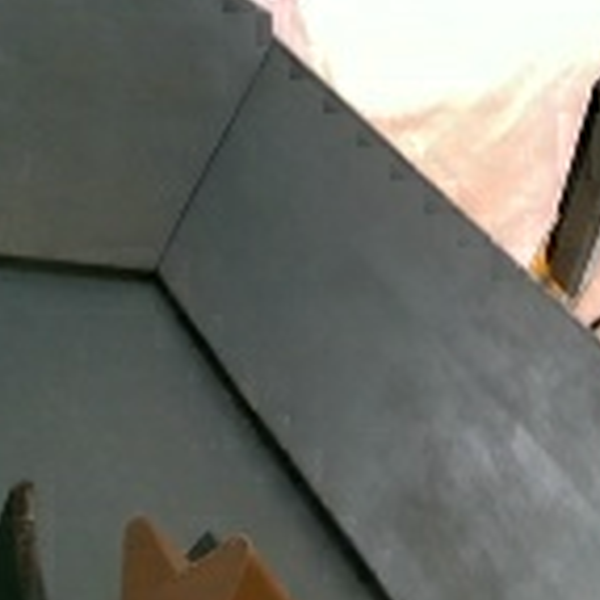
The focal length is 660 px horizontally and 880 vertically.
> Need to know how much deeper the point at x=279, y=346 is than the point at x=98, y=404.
Around 82 mm, I think.
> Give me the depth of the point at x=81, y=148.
The depth is 458 mm.
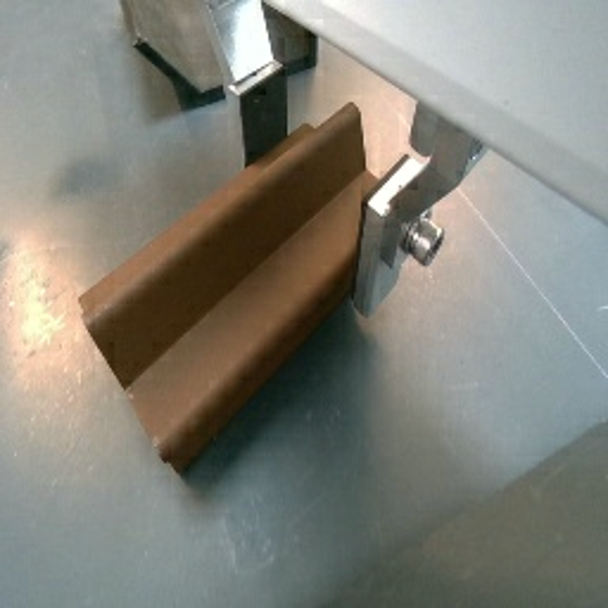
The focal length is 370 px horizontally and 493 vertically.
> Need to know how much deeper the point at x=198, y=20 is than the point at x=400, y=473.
Around 135 mm, I think.
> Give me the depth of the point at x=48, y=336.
The depth is 153 mm.
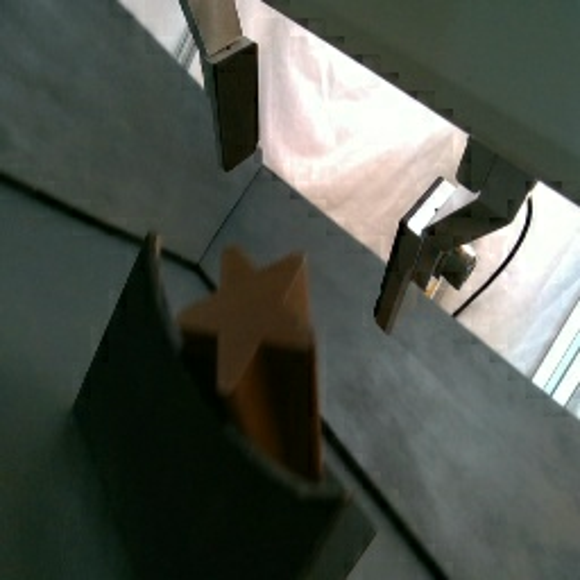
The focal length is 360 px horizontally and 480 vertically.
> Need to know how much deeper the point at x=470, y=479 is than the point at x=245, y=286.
Around 172 mm, I think.
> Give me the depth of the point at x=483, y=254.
The depth is 515 mm.
